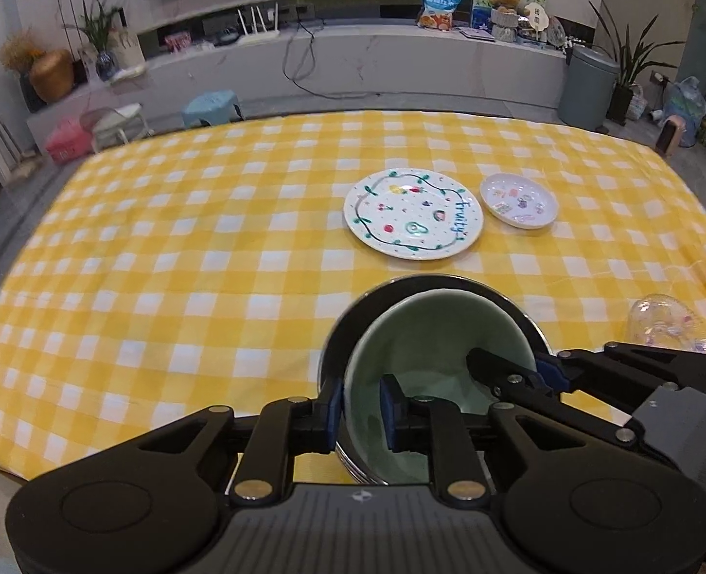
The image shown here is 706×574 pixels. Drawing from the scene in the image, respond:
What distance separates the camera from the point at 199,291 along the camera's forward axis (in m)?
0.342

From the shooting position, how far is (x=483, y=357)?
17.6 cm

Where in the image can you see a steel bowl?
[360, 323]

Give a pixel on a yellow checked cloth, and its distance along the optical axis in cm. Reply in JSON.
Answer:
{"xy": [189, 265], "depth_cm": 36.6}

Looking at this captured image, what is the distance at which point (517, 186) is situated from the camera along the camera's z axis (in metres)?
0.421

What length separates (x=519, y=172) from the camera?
0.448m

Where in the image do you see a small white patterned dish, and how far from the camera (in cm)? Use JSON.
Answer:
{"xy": [519, 200], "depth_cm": 40.6}

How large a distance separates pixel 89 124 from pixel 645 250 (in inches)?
79.48

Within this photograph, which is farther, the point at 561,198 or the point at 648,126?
the point at 648,126

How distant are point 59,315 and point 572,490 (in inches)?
19.06

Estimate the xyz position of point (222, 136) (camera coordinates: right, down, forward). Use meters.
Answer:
(-0.219, -0.252, 0.544)

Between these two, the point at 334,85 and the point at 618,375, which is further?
the point at 334,85

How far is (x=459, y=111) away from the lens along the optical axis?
1470 millimetres

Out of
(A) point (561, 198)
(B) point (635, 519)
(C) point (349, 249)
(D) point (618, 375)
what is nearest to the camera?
(B) point (635, 519)

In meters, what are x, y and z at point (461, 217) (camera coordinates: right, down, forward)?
(0.119, -0.077, 0.382)

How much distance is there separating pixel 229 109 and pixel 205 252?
1249mm

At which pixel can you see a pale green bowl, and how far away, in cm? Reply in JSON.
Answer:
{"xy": [432, 343], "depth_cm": 17.9}

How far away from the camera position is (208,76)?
1.475 metres

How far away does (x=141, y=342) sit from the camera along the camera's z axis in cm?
30.6

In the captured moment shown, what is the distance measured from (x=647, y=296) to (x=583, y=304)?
0.092 meters

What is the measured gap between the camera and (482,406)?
17.9 centimetres
